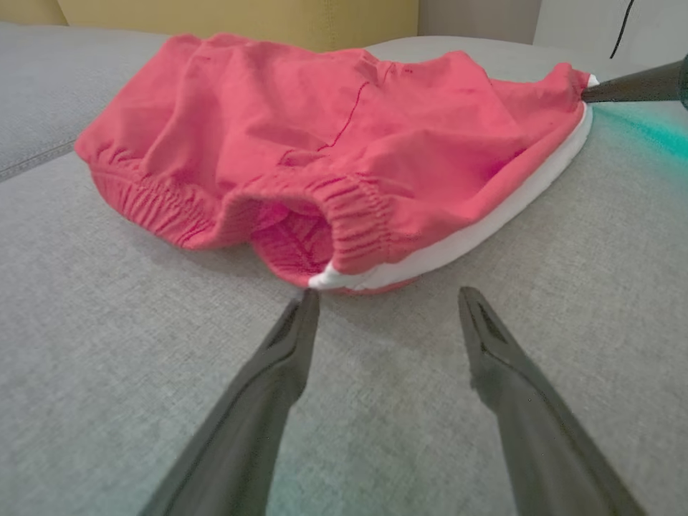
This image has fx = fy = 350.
### camera to the spot at pixel (31, 213) longer than camera to the spot at pixel (543, 430)?
Yes.

### Could you tell me how far apart the spot at pixel (198, 81) and the spot at pixel (231, 181) really are in millimeters?
73

### The spot at pixel (198, 81) and the spot at pixel (134, 186): which of them is farther from the lens?
spot at pixel (198, 81)

### Looking at this photo, what's the depth of the spot at pixel (231, 181) in millimeters?
150

### The spot at pixel (96, 49) — depth in millimeters?
669

### Depth reading at the spot at pixel (145, 393) in millimeters?
116

### In three-dimensional space, how far apart are the spot at pixel (145, 393) and the spot at pixel (543, 430) in millimeters?
115

